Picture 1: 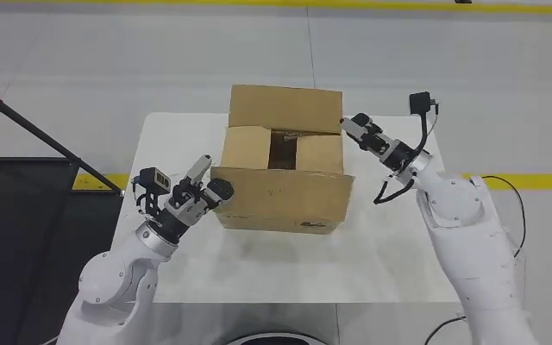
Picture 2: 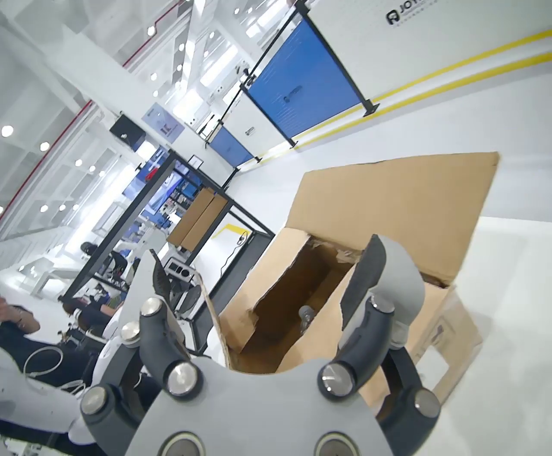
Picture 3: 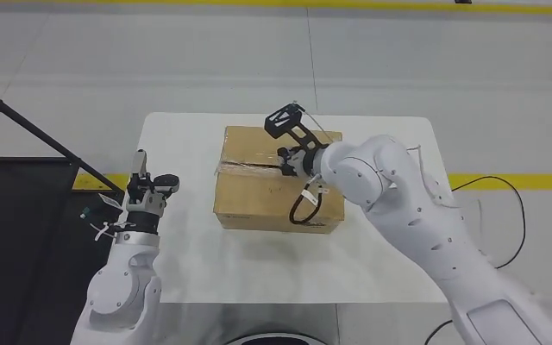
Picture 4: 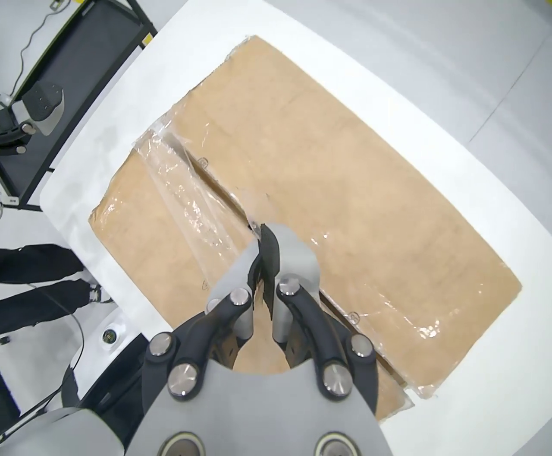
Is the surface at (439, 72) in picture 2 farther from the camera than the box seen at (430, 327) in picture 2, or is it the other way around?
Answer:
The surface at (439, 72) in picture 2
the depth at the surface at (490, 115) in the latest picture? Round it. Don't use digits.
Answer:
Thirty-three inches
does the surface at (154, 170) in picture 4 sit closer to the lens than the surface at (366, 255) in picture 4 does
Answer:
No
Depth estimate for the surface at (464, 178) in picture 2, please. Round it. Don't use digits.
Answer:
Seven inches
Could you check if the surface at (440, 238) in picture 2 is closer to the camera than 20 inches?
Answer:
Yes
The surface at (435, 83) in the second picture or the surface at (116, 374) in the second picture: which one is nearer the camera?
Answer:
The surface at (116, 374) in the second picture
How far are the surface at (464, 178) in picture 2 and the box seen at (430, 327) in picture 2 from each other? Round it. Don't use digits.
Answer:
Five inches
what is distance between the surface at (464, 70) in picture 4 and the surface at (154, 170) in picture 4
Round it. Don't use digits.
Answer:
Fifty-five inches
